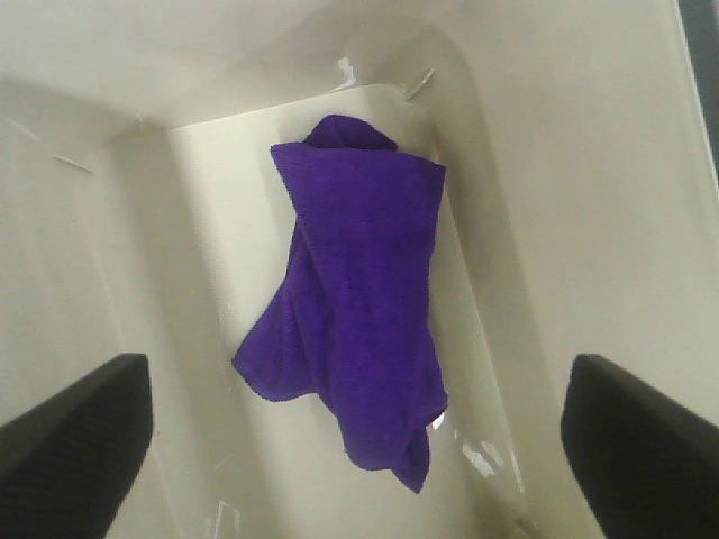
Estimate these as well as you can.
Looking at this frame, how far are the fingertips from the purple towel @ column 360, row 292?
The fingertips are 16.2 cm from the purple towel @ column 360, row 292.
